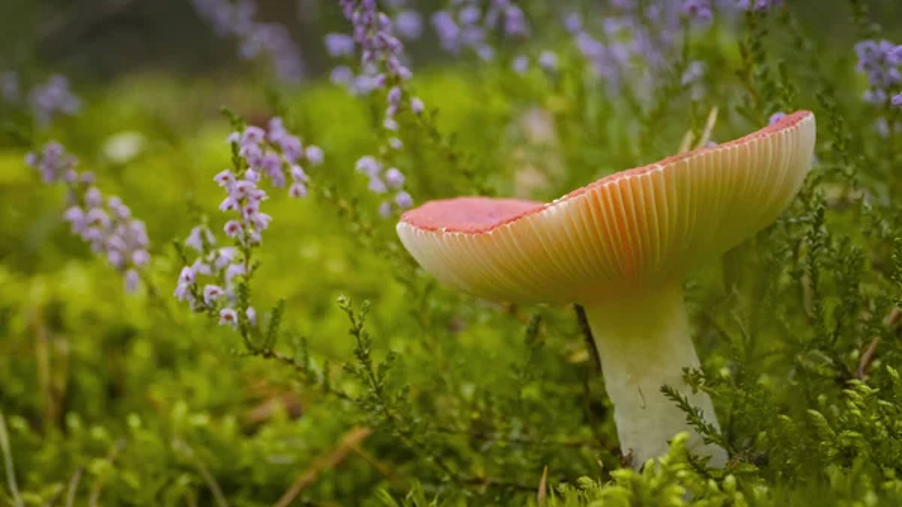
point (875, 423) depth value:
16.2 centimeters
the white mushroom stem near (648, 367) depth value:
17.8 centimeters
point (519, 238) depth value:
15.5 centimeters
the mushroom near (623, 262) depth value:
16.1 centimeters
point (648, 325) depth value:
17.7 centimeters
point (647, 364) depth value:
17.8 centimeters
